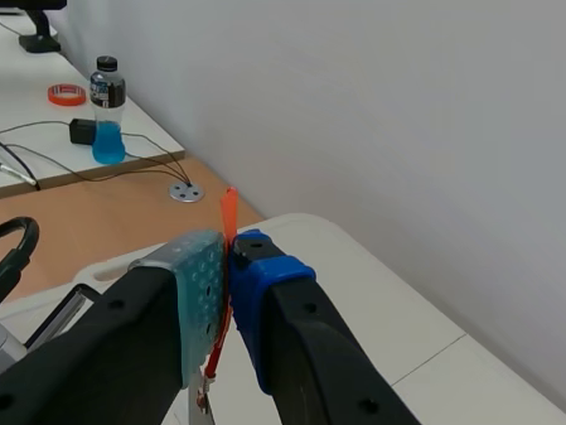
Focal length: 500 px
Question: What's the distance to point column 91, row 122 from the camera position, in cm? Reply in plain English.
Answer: Point column 91, row 122 sits 109.4 centimeters from the camera.

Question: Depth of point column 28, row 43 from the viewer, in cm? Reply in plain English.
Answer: Point column 28, row 43 sits 145.6 centimeters from the camera.

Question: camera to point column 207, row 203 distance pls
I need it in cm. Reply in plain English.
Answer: In this image, the depth of point column 207, row 203 is roughly 103.9 centimeters.

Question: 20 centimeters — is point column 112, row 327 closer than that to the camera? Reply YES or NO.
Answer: YES.

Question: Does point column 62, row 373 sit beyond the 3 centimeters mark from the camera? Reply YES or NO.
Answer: YES.

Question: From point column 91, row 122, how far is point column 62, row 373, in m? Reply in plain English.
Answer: Point column 91, row 122 and point column 62, row 373 are 1.122 meters apart.

